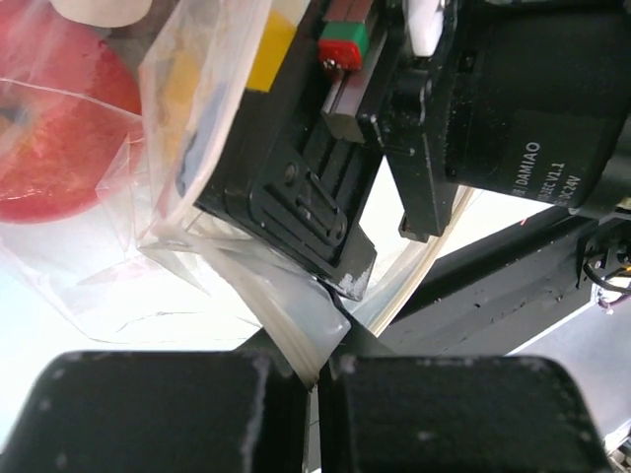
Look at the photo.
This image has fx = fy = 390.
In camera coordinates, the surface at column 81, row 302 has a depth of 0.226m.
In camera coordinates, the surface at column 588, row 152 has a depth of 0.087m.
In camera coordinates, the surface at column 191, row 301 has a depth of 0.259m.
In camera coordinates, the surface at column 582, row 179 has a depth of 0.093m.
